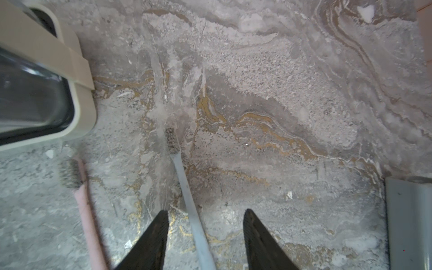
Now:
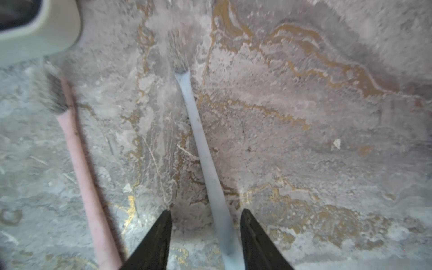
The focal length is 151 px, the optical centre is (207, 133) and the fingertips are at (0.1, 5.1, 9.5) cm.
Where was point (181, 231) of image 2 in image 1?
out of view
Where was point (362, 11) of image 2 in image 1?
[298, 103]
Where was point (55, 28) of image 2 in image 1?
[79, 127]
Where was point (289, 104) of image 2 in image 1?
[253, 168]
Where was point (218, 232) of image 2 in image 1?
out of view
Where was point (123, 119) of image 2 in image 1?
[127, 187]
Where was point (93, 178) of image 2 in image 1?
[99, 239]
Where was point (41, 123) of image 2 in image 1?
[56, 195]
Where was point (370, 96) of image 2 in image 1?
[309, 159]
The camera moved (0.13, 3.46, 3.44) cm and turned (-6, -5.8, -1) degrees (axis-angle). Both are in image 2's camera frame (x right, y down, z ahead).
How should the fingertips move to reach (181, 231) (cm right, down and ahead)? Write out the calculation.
Same point in image 1: out of view, so can't triangulate
Depth ≈ 10.3 cm
Right of the camera ≈ -1.8 cm
Down from the camera ≈ 6.3 cm
From the fingertips = (right, down, depth) − fingertips = (-1.8, 6.3, 10.3) − (0.1, 5.1, 9.5) = (-1.9, 1.2, 0.8) cm
Would closing now pinch that exact spot? maybe
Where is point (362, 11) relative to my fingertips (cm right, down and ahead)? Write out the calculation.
Same point in image 1: (298, 103)
Lens distortion: small
Corrected for the turn = (298, 103) rotated by (6, 5.8, 1) degrees = (324, 85)
Parallax in y = 85 − 11 = 74 px
Pixels from centre = 85 − 133 = -48 px
Depth = (focal length × move down − pixels from centre × move ahead) / parallax = (151 × 3.46 − (-48) × 3.44) / 74 = (522.46 − (-165.12)) / 74 = 687.58 / 74 = 9.3 cm
Right of the camera ≈ 9.6 cm
Down from the camera ≈ -7.0 cm
From the fingertips = (right, down, depth) − fingertips = (9.6, -7.0, 9.3) − (0.1, 5.1, 9.5) = (9.5, -12.1, -0.2) cm
Would closing now pinch that exact spot? no
